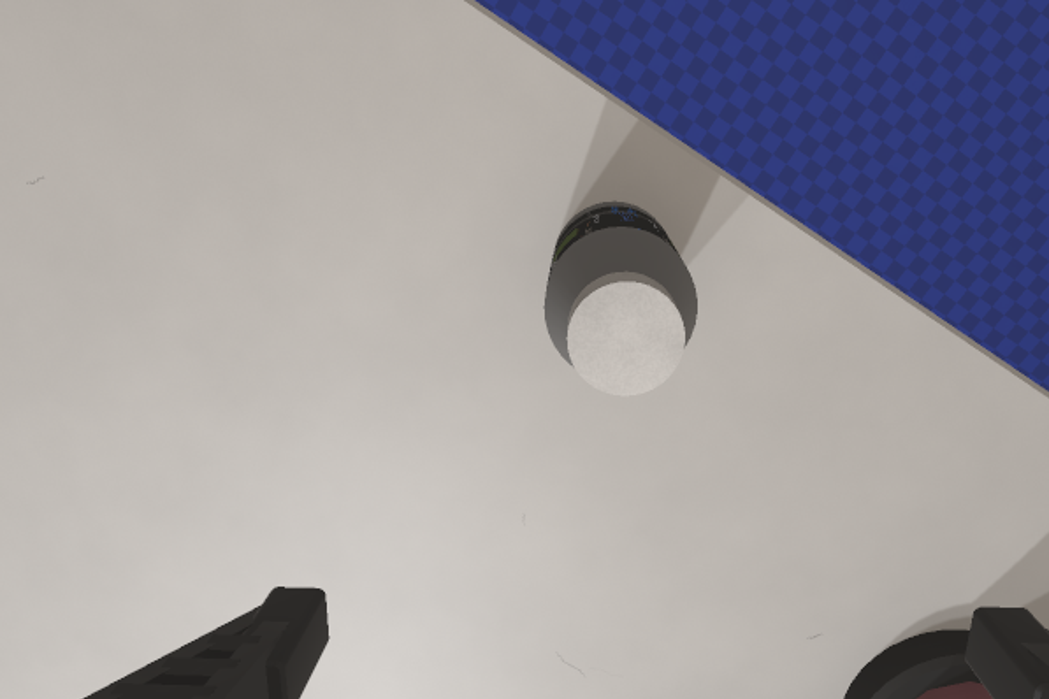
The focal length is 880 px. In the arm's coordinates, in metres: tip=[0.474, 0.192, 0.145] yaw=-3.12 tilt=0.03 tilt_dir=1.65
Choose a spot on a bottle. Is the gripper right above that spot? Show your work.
Bottle: pixel (619, 299)
Spot straight below the gripper: (616, 375)
Offset right in the image ~ -0.001 m
Offset up in the image ~ 0.020 m
Image right, in the arm's axes = (cos(yaw), sin(yaw)) = (cos(-3.12), sin(-3.12)) = (-1.000, -0.022)
Image up, in the arm's axes = (-sin(yaw), cos(yaw)) = (0.022, -1.000)
Move = offset right * image right + offset up * image up = -0.001 * (-1.000, -0.022) + 0.020 * (0.022, -1.000) = (0.001, -0.020) m
New position = tip + move = (0.474, 0.192) + (0.001, -0.020) = (0.475, 0.172) m
Distance to move = sqrt(0.001**2 + (-0.020)**2) = 0.02002 m
Lined up (within 0.02 m)? 0.02002 >= 0.02, so no
